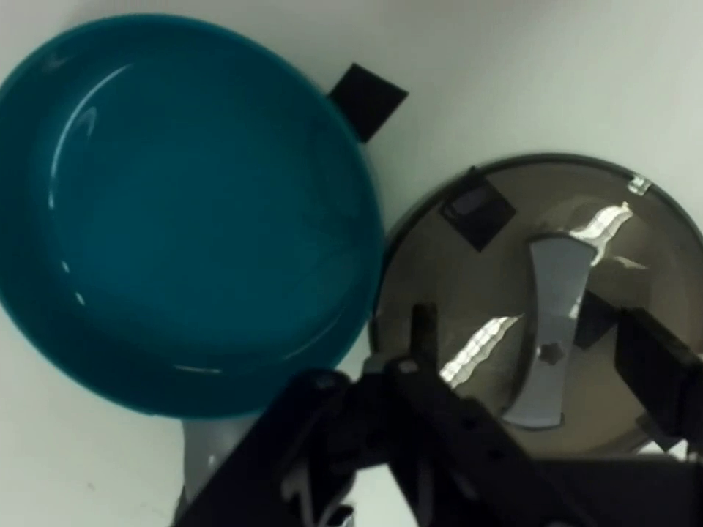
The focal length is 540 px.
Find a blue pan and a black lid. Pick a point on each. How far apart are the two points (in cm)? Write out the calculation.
Blue pan: at (188, 213), depth ≈ 16.9 cm
Black lid: at (459, 285), depth ≈ 17.2 cm
Offset in the image plane ≈ 8.8 cm
Depth offset = 17.2 - 16.9 = 0.3 cm
Distance = √(offset in the image plane² + depth offset²) = √(8.8² + 0.3²) = 8.8 cm
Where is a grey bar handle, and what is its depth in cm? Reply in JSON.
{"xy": [558, 293], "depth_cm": 17.0}
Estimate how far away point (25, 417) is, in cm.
19.6
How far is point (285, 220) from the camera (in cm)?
16.8
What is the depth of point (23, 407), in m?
0.195
